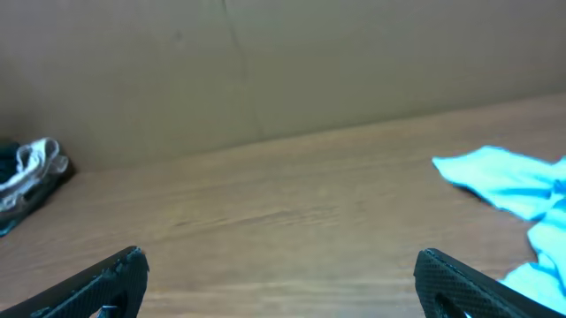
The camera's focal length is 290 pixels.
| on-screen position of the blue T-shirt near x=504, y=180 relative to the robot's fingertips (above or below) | Above. |
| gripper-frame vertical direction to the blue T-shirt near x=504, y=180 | Down. |
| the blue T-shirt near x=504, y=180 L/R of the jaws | Right. |
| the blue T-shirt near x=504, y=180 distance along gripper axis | 23.7 cm. |
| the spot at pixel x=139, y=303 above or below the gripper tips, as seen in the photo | Below. |
